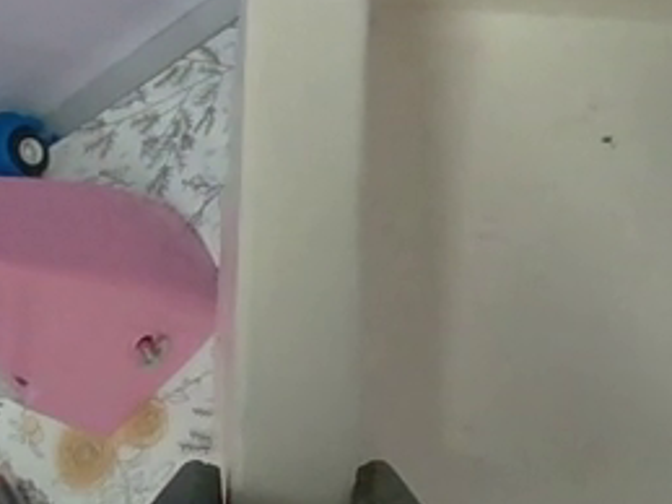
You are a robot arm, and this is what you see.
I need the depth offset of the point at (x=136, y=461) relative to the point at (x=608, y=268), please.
40.6 centimeters
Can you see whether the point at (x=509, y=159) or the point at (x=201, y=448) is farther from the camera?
the point at (x=201, y=448)
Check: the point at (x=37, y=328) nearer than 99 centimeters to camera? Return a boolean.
true
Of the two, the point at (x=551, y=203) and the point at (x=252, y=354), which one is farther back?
the point at (x=551, y=203)
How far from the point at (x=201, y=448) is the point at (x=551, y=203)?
41.8 centimeters
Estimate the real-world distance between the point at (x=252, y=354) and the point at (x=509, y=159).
6.0 centimeters
